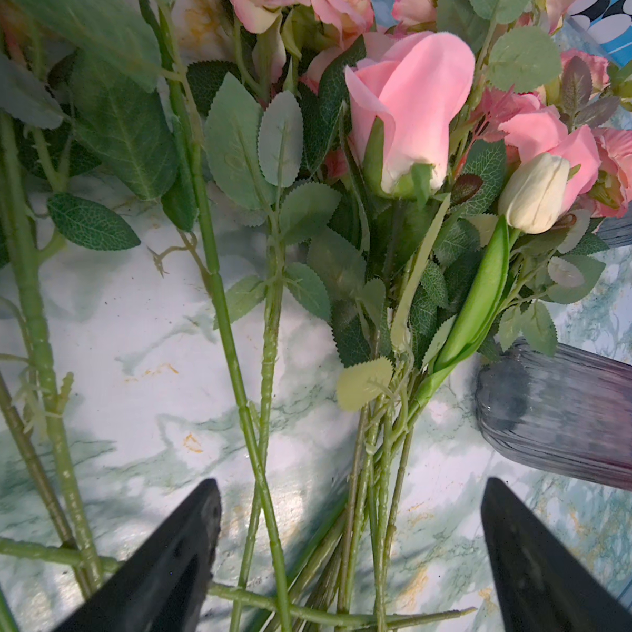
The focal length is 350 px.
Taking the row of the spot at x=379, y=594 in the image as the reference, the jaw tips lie above it.
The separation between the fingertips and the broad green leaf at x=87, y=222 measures 14.0 cm.
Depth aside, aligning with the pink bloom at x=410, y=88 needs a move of 2.8 cm right and 9.4 cm up.
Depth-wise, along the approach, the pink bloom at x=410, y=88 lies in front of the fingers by 10.9 cm.
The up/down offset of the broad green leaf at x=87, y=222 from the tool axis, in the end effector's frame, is 4.9 cm up.
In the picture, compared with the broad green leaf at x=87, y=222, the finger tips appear lower.
